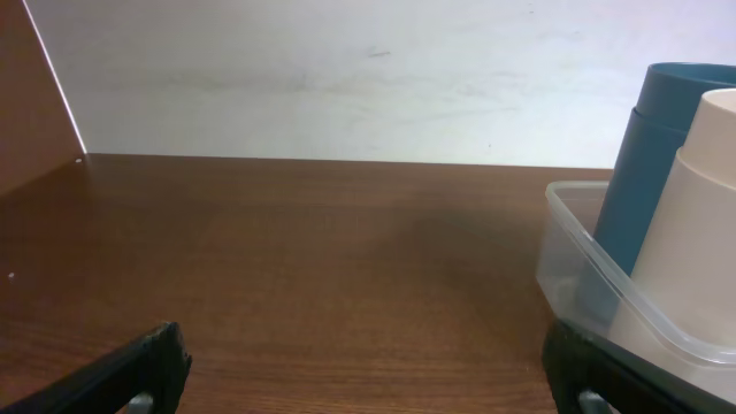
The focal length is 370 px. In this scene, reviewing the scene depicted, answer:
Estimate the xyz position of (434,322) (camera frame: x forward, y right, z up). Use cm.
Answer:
(32.4, 5.6, -10.0)

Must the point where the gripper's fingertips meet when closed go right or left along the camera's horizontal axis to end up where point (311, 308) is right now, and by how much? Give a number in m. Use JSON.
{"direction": "left", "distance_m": 0.052}

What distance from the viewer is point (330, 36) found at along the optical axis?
21.15 inches

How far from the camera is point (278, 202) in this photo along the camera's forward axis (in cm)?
50.9

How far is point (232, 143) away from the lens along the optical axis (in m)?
0.636

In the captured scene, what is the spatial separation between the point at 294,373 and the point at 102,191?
1.469 feet

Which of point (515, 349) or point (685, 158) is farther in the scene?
point (515, 349)

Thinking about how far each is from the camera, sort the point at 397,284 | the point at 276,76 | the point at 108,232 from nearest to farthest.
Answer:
the point at 397,284 → the point at 108,232 → the point at 276,76

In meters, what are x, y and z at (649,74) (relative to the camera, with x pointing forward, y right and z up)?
(0.248, 0.188, 0.090)

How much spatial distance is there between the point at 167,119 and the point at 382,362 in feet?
1.805

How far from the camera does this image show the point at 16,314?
1.095 feet

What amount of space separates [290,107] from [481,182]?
1.053 feet

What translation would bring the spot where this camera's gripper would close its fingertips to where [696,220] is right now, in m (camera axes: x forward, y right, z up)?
(0.088, 0.164, 0.028)

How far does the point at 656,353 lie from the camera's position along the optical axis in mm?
211

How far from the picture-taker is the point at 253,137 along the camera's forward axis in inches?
24.68

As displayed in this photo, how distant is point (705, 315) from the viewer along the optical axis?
7.61 inches

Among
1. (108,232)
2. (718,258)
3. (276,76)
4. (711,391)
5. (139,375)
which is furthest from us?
(276,76)

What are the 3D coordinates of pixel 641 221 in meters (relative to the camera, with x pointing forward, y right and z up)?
(0.259, 0.191, -0.009)

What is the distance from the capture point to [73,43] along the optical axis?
568 mm

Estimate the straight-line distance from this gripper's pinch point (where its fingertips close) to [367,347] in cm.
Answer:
22.1

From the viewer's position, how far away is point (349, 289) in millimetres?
362

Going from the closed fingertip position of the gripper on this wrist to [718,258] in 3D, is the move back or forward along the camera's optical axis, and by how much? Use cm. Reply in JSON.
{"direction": "forward", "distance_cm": 8.4}

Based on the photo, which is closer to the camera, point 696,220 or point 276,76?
point 696,220

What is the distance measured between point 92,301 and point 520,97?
595 millimetres

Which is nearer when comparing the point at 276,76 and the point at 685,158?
the point at 685,158

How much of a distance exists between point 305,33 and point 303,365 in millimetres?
451

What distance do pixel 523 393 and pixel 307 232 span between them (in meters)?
0.278
